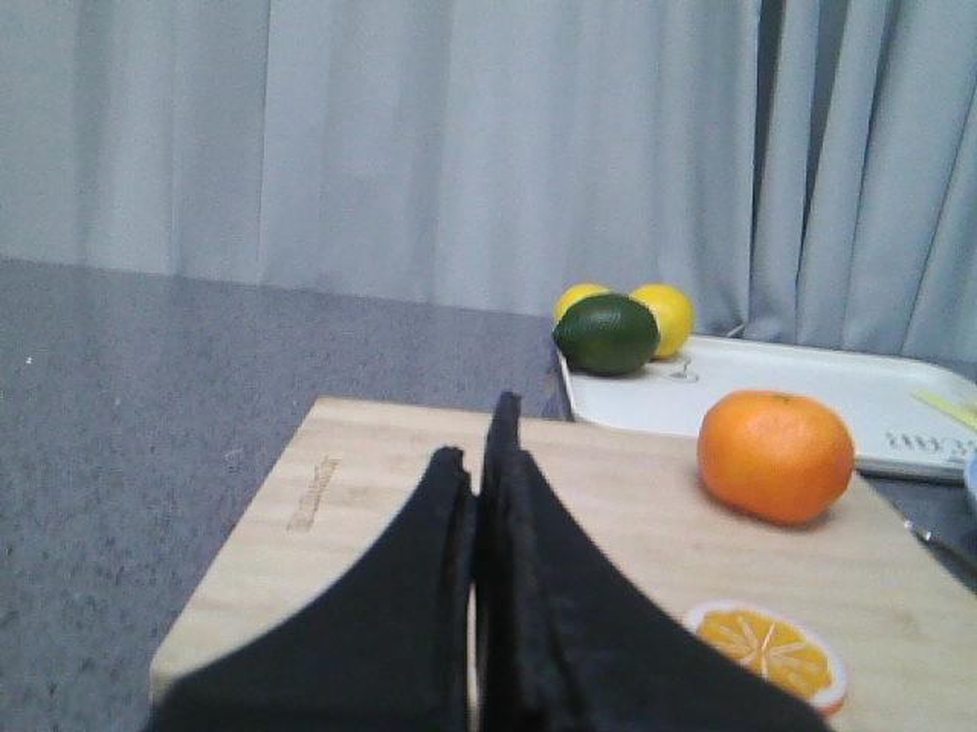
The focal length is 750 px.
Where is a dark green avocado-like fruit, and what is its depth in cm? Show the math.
Position in the image: (605, 336)
Endpoints: (566, 356), (650, 313)
Apparent span = sqrt((650 - 566)**2 + (356 - 313)**2) = 94 px
Physical span ~ 7.6 cm
Depth = focal length * physical span / apparent span = 750 * 7.6 / 94 = 60.6 cm
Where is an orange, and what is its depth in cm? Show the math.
Position in the image: (774, 450)
Endpoints: (755, 514), (794, 395)
Apparent span = sqrt((794 - 755)**2 + (514 - 395)**2) = 125 px
Physical span ~ 6.4 cm
Depth = focal length * physical span / apparent span = 750 * 6.4 / 125 = 38.4 cm
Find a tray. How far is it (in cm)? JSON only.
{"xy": [904, 438], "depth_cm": 56.0}
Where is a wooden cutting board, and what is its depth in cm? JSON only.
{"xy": [849, 575], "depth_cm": 33.7}
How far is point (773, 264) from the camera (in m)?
0.80
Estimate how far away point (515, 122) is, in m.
0.76
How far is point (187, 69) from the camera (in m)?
0.73
